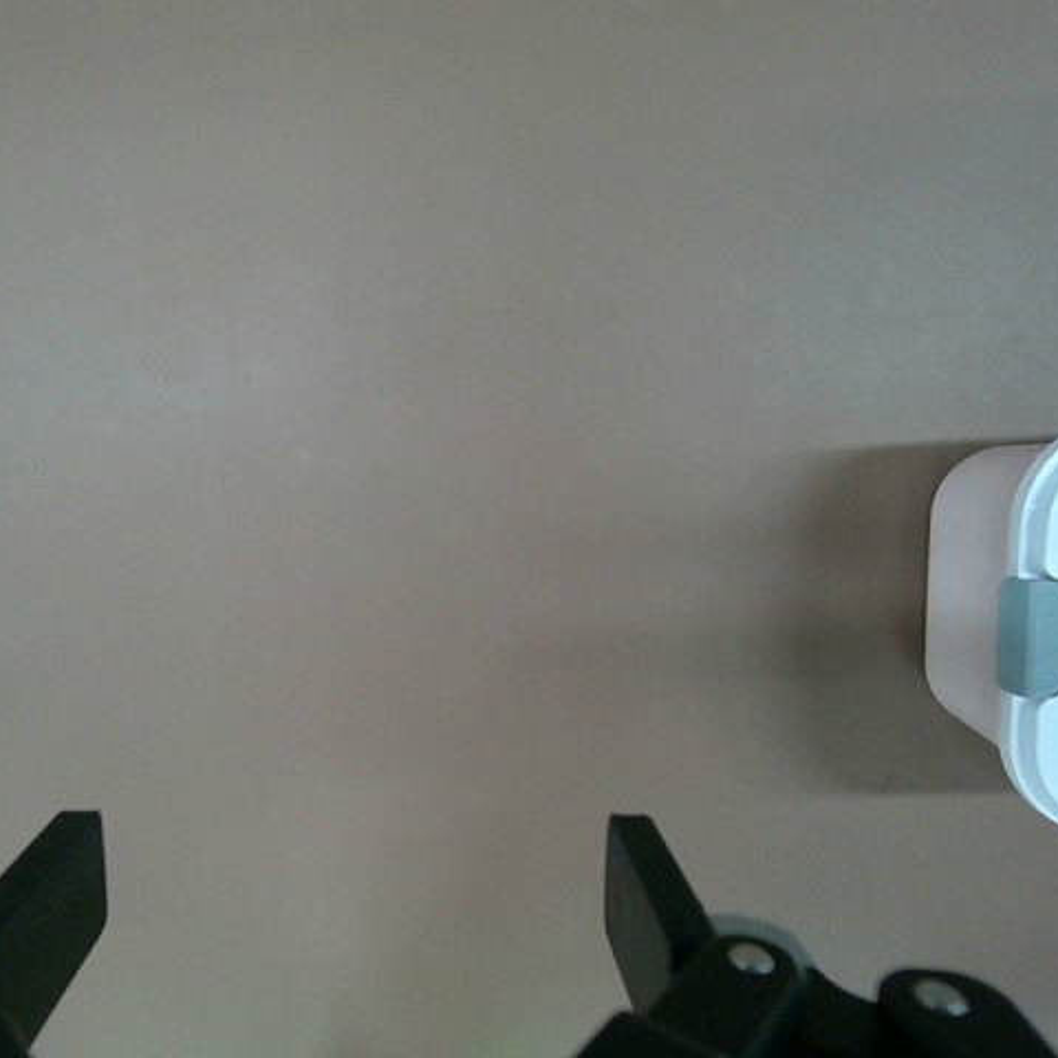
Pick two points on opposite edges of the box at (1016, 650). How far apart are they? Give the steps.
Real size ≈ 20.3 cm
Edges: (1016, 446), (1016, 783)
Apparent size = 783 - 446 = 337 px
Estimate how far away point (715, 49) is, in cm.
57.6
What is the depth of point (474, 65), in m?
0.584
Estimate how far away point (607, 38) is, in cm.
57.8
